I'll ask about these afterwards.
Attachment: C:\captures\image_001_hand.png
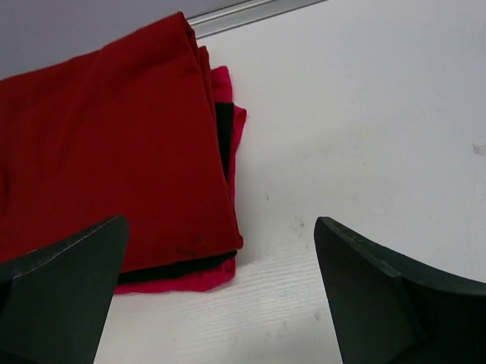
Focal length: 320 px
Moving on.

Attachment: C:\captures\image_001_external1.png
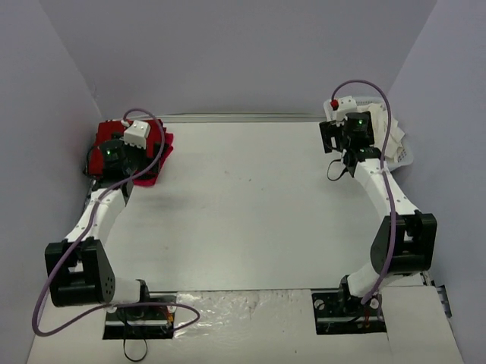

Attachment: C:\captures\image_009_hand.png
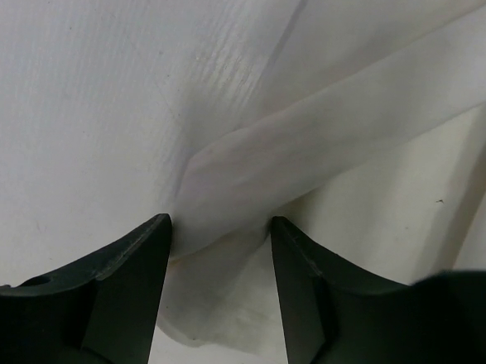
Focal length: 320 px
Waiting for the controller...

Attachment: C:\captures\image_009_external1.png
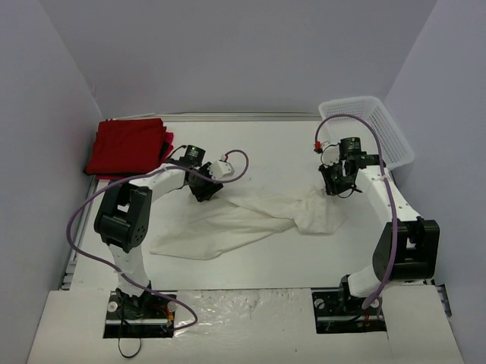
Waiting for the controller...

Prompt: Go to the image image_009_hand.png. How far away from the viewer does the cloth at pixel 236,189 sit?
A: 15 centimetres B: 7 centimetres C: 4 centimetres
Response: A

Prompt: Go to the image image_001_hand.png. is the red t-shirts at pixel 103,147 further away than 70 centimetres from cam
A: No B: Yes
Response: A

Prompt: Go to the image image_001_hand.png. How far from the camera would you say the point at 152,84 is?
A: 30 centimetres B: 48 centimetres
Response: A

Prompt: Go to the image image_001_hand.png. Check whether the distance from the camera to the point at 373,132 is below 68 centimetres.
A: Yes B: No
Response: A

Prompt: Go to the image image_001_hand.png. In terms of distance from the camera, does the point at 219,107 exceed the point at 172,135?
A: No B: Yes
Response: B

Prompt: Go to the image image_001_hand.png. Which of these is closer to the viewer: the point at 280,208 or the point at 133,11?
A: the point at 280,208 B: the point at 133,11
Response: A

